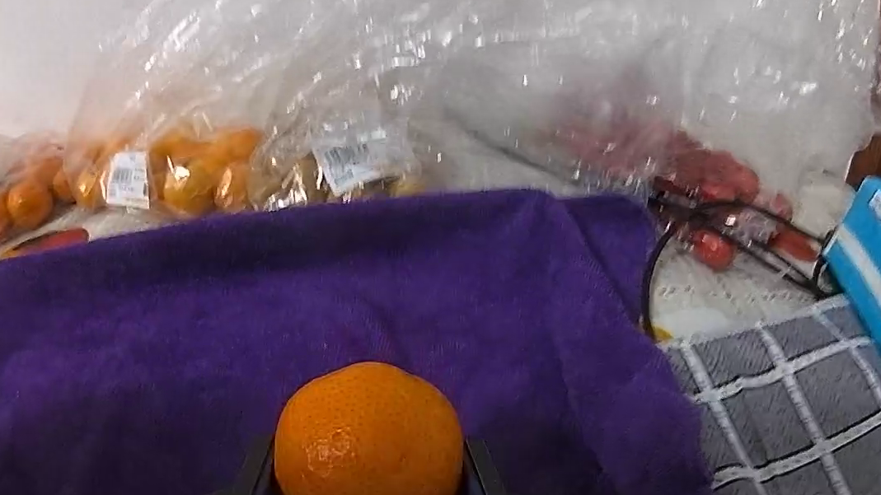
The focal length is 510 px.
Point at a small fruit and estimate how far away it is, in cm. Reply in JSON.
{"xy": [370, 444], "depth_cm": 9.6}
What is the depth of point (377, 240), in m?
0.229
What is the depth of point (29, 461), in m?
0.175
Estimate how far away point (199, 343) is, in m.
0.216
